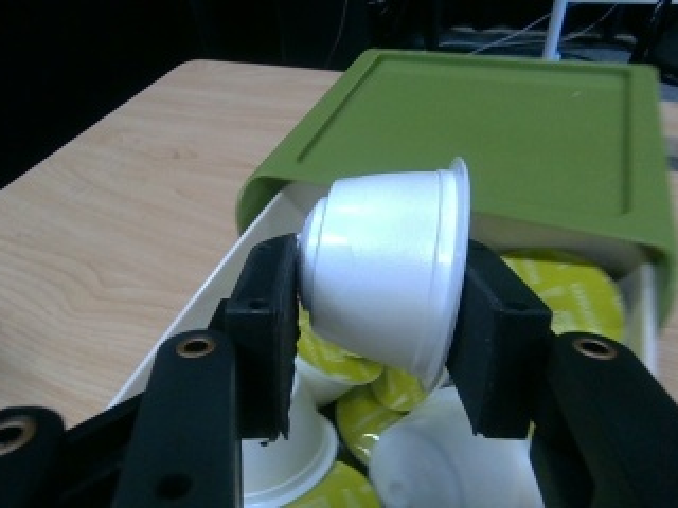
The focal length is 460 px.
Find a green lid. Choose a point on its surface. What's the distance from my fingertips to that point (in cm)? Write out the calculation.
Where the fingertips would meet: pixel (357, 280), depth ~ 11.2 cm
Green lid: pixel (551, 123), depth ~ 18.6 cm
Ahead = object depth - fingertip depth = 18.6 - 11.2 = 7.4 cm
Right of the fingertips ~ 8.5 cm
Down from the fingertips ~ -5.9 cm
Total distance = sqrt(ahead**2 + right**2 + down**2) = sqrt(7.4**2 + 8.5**2 + (-5.9)**2) = 12.7 cm
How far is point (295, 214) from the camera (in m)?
0.195
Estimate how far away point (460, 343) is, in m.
0.085
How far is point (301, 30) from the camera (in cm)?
150.4
